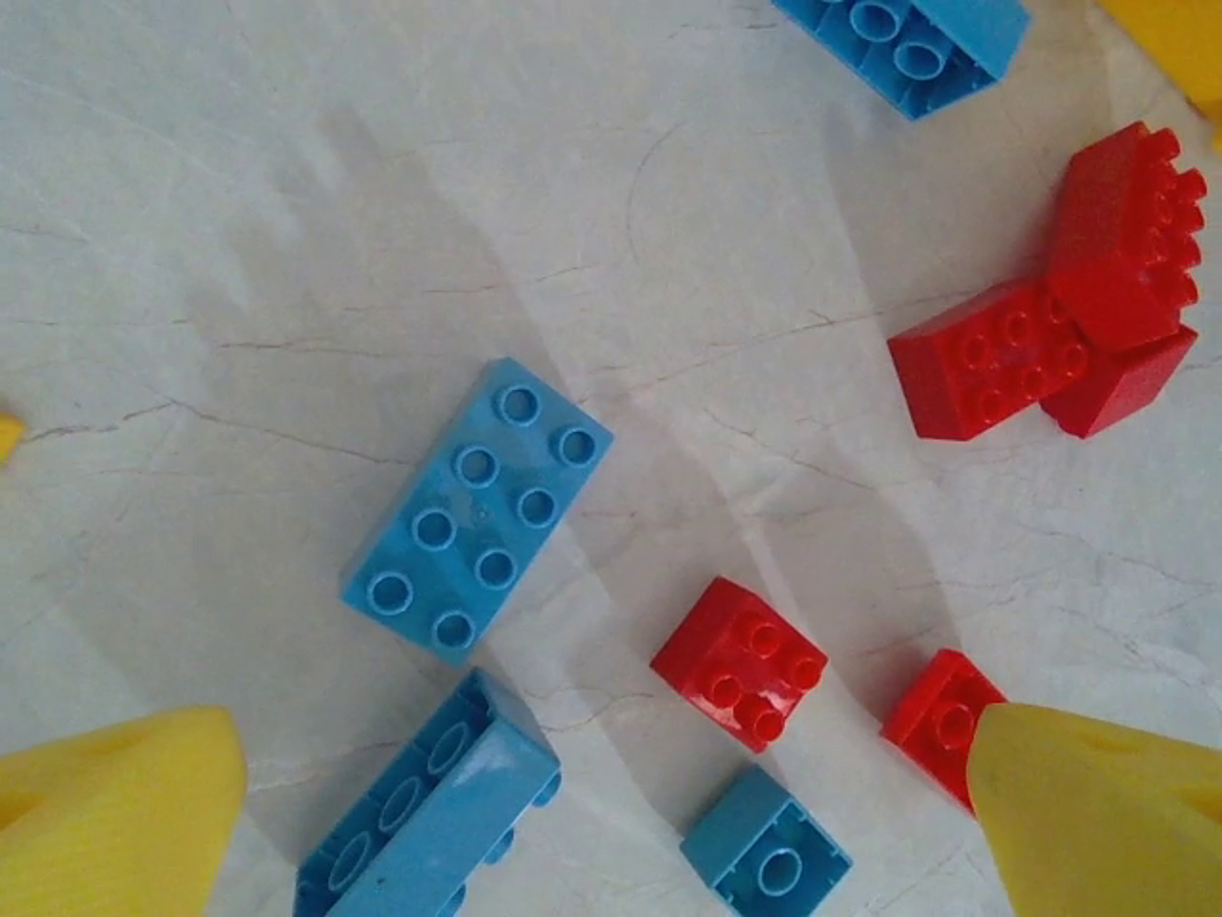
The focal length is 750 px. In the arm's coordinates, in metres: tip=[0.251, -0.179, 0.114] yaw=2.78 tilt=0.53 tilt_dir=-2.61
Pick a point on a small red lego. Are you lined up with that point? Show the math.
Small red lego: at (739, 661)
Spot straight below the gripper: (482, 604)
Offset right in the picture ≈ 0.064 m
Offset up in the picture ≈ -0.020 m
Picture right, in the arm's axes = (cos(yaw), sin(yaw)) = (cos(2.78), sin(2.78)) = (-0.935, 0.354)
Picture up, in the arm's axes = (-sin(yaw), cos(yaw)) = (-0.354, -0.935)
Move = offset right × picture right + offset up × picture up = 0.064 × (-0.935, 0.354) + (-0.020) × (-0.354, -0.935) = (-0.053, 0.041) m
Goal = tip + move = (0.251, -0.179) + (-0.053, 0.041) = (0.198, -0.138) m
Length of the move = √((-0.053)² + 0.041²) = 0.067 m
Lined up (within 0.02 m)? 0.067 ≥ 0.02, so no
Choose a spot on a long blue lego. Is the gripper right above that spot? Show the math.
Long blue lego: at (478, 507)
Spot straight below the gripper: (482, 604)
Offset right in the picture ≈ -0.001 m
Offset up in the picture ≈ 0.022 m
Picture right, in the arm's axes = (cos(yaw), sin(yaw)) = (cos(2.78), sin(2.78)) = (-0.935, 0.354)
Picture up, in the arm's axes = (-sin(yaw), cos(yaw)) = (-0.354, -0.935)
Move = offset right × picture right + offset up × picture up = -0.001 × (-0.935, 0.354) + 0.022 × (-0.354, -0.935) = (-0.007, -0.021) m
Goal = tip + move = (0.251, -0.179) + (-0.007, -0.021) = (0.244, -0.200) m
Length of the move = √((-0.007)² + (-0.021)²) = 0.022 m
Lined up (within 0.02 m)? 0.022 ≥ 0.02, so no
